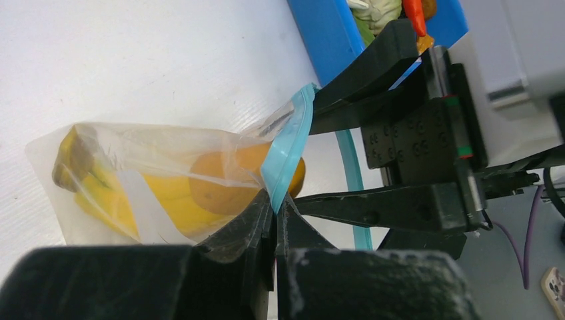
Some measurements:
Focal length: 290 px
| point (x=336, y=241) or point (x=540, y=269) farther away | point (x=540, y=269) |
| point (x=194, y=222) z-depth (m) | 0.268 |
| excess range of point (x=137, y=40) relative to point (x=479, y=57) (m) | 0.284 |
| true distance point (x=416, y=143) to point (x=137, y=40) (m) | 0.371 |
| depth reading for point (x=416, y=143) (m) | 0.152 |
| distance between point (x=194, y=222) and point (x=55, y=212) (m) | 0.143 |
| point (x=336, y=241) to point (x=540, y=269) dist (m) | 0.517 |
